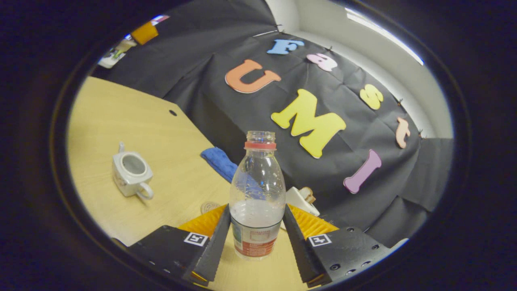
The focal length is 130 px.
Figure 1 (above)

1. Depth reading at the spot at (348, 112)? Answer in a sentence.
Judging by eye, the spot at (348, 112) is 65.2 centimetres from the camera.
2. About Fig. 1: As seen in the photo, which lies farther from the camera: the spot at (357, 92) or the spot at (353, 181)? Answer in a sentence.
Between the spot at (357, 92) and the spot at (353, 181), the more distant from the lens is the spot at (357, 92).
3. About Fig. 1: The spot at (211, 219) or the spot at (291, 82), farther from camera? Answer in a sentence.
Looking at the spot at (211, 219) and the spot at (291, 82), the one further back is the spot at (291, 82).
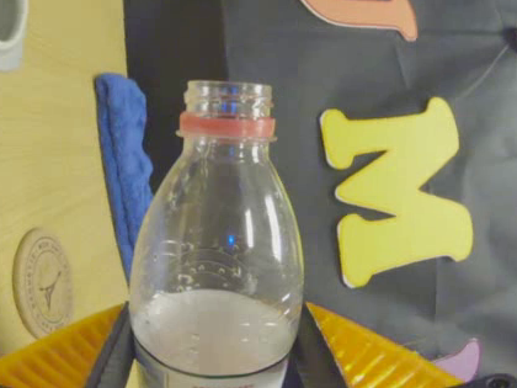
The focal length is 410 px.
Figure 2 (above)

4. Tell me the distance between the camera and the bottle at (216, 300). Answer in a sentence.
The camera is separated from the bottle at (216, 300) by 11.5 centimetres.
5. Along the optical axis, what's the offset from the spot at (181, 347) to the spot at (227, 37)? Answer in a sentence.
Relative to the spot at (181, 347), the spot at (227, 37) is further back by 58.5 centimetres.
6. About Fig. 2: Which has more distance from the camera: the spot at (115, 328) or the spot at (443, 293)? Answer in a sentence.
Measured from the camera, the farther of the spot at (443, 293) and the spot at (115, 328) is the spot at (443, 293).
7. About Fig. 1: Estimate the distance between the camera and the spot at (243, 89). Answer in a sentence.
The estimated depth of the spot at (243, 89) from the camera is 76.2 centimetres.
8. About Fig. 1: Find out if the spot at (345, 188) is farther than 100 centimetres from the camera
no
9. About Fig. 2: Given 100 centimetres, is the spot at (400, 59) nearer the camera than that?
yes
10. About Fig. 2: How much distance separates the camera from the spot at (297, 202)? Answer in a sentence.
The spot at (297, 202) has a depth from the camera of 70.8 centimetres.
